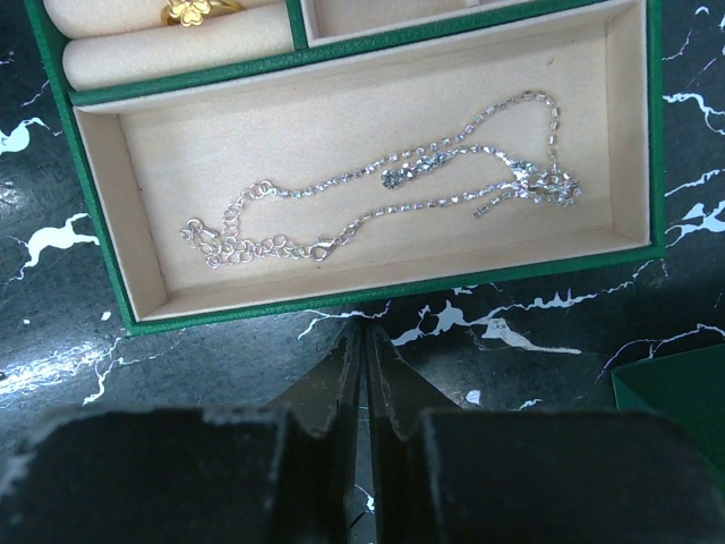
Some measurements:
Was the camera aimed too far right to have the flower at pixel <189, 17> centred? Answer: yes
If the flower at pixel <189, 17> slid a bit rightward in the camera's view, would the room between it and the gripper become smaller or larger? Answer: smaller
